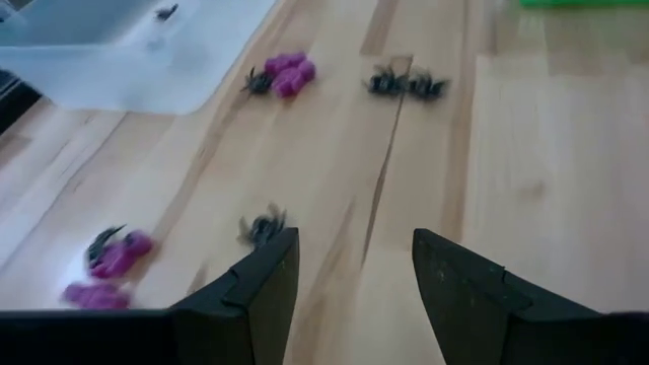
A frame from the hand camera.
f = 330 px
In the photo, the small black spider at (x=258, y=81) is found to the left of the gripper.
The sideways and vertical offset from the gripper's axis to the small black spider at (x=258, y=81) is 6.6 centimetres to the left and 4.4 centimetres up.
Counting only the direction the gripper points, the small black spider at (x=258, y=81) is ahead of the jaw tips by 17.4 centimetres.
